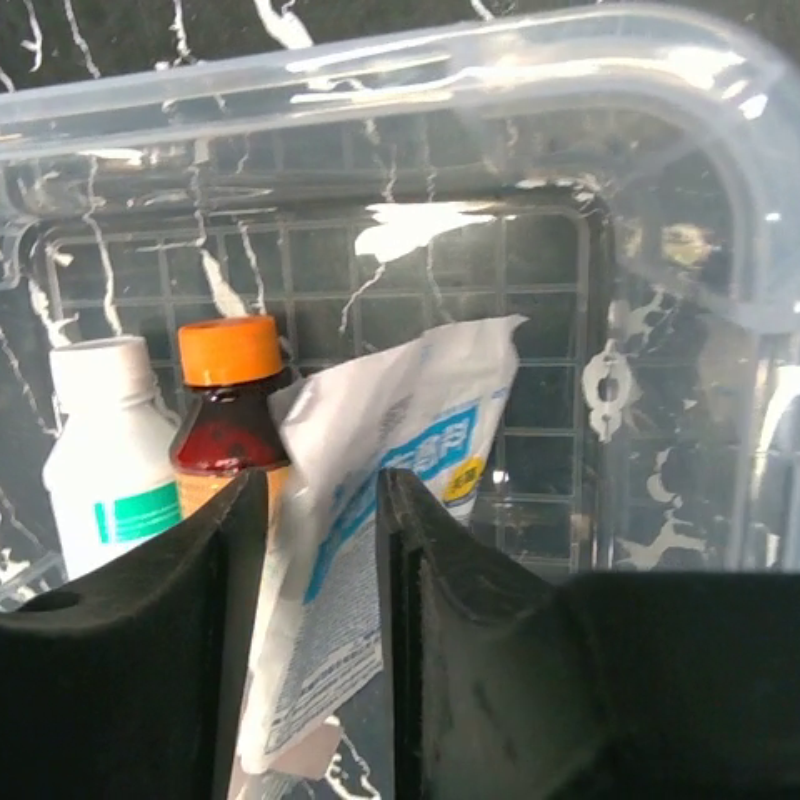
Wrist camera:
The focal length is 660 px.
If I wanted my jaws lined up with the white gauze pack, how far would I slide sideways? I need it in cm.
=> About 2.4 centimetres to the right, I think.
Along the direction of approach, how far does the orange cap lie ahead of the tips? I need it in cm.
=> About 4.5 centimetres, forward only.
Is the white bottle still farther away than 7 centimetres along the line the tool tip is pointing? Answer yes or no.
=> No
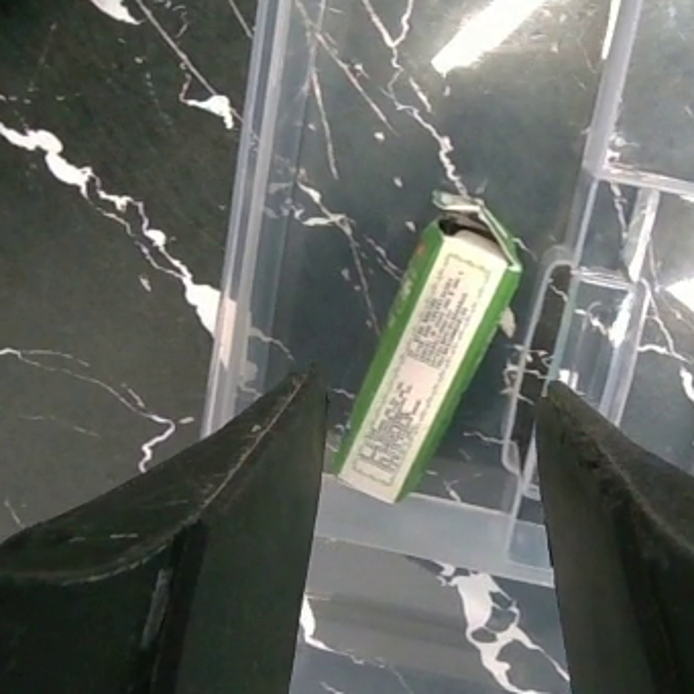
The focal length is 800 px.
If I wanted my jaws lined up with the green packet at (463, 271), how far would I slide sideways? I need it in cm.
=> About 0.7 centimetres to the right, I think.
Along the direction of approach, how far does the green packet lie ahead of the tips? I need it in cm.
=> About 2.0 centimetres, forward only.
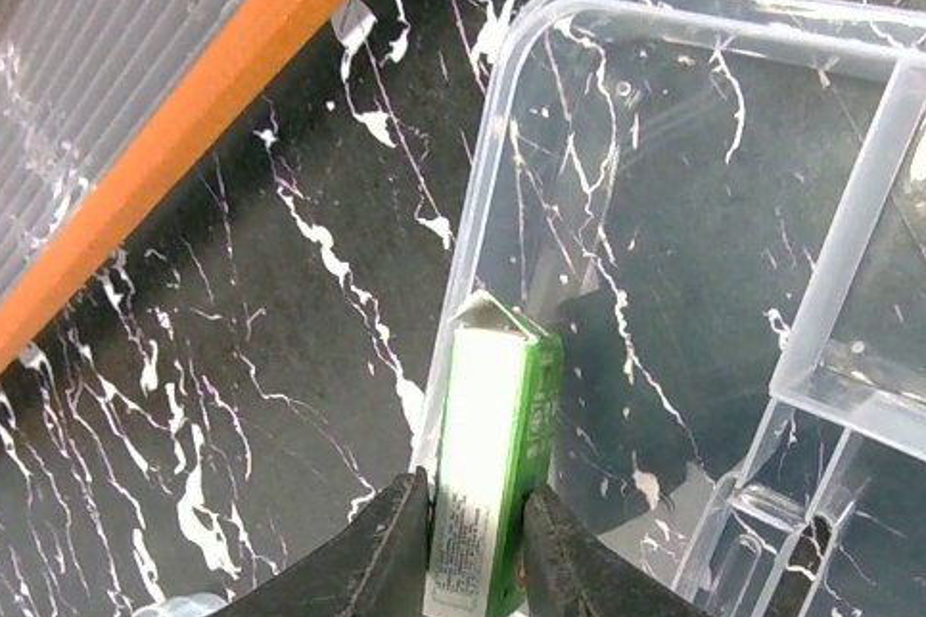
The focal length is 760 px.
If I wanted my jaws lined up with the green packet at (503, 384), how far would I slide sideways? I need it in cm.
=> About 0.6 centimetres to the right, I think.
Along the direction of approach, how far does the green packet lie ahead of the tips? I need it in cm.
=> About 0.9 centimetres, forward only.
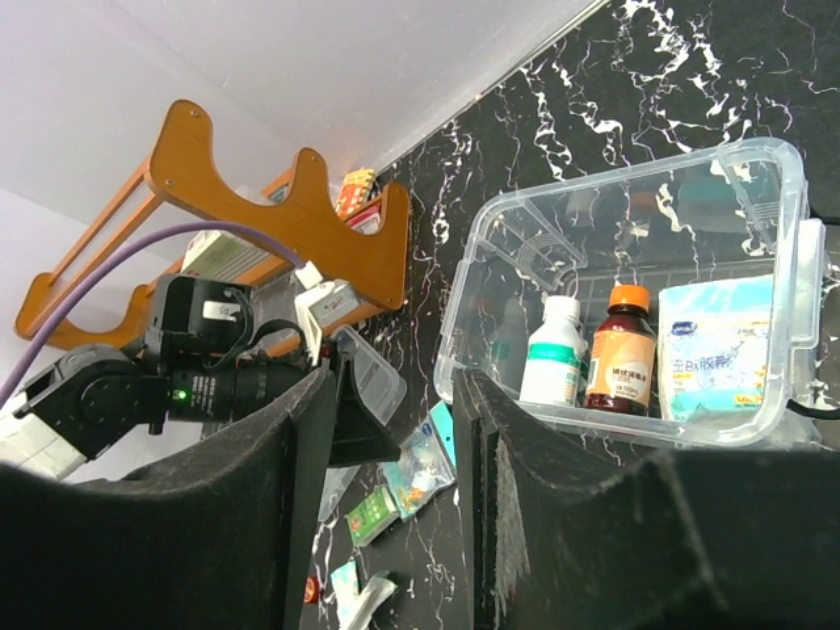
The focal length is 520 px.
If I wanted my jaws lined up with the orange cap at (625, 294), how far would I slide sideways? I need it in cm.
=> About 16.5 centimetres to the right, I think.
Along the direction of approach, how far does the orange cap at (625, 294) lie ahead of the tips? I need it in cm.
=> About 17.7 centimetres, forward only.
